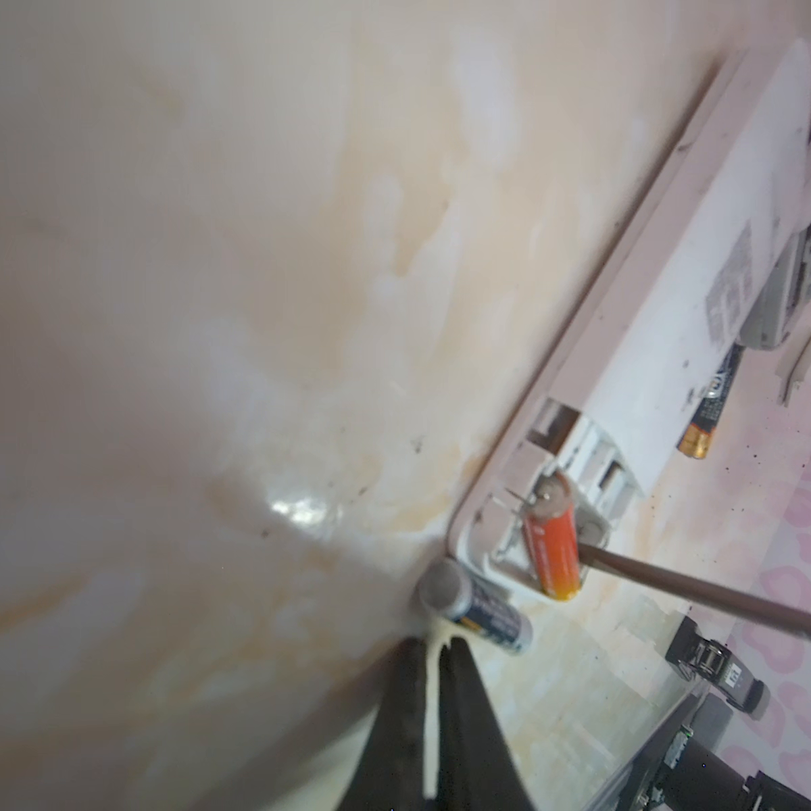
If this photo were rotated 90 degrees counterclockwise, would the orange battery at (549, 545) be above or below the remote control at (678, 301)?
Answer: Below
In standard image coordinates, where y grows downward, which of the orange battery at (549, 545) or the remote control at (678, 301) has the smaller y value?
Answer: The remote control
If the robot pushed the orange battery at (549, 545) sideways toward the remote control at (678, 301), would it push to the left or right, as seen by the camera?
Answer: Right
